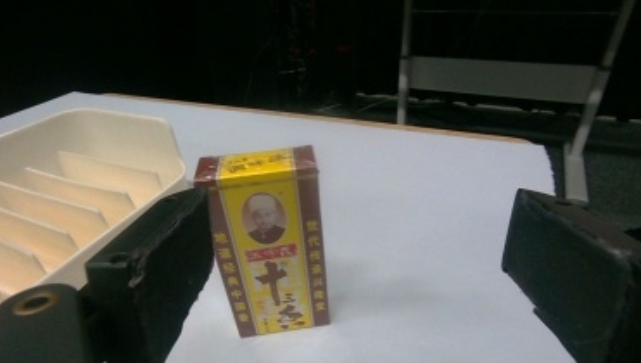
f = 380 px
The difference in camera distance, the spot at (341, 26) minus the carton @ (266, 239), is one thousand eight hundred ninety-three millimetres.
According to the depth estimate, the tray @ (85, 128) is three hundred sixty-one millimetres from the camera.
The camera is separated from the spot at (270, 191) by one hundred eighty-eight millimetres.
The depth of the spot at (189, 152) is four hundred seventy-nine millimetres.
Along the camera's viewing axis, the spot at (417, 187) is three hundred eighty-four millimetres out.
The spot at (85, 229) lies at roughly two hundred seventy-nine millimetres from the camera.
